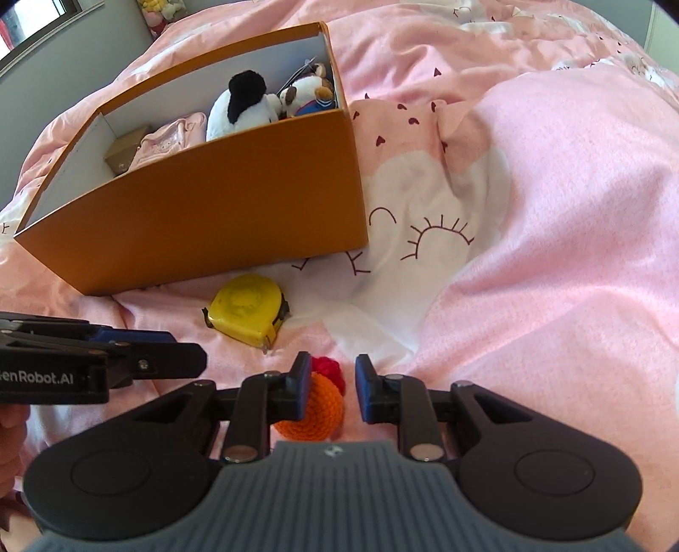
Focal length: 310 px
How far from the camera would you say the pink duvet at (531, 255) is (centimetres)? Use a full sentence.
The depth at the pink duvet at (531, 255) is 14.4 centimeters.

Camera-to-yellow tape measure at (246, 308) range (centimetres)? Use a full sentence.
Looking through the camera, the yellow tape measure at (246, 308) is about 21.8 centimeters away.

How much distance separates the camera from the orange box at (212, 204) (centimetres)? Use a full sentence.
The depth of the orange box at (212, 204) is 17.8 centimeters.

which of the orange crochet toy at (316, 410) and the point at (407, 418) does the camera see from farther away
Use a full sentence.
As for the orange crochet toy at (316, 410) and the point at (407, 418), the farther away is the orange crochet toy at (316, 410).

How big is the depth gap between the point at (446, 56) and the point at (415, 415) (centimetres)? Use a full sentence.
From the viewpoint, the point at (446, 56) is farther than the point at (415, 415) by approximately 22.3 centimeters.

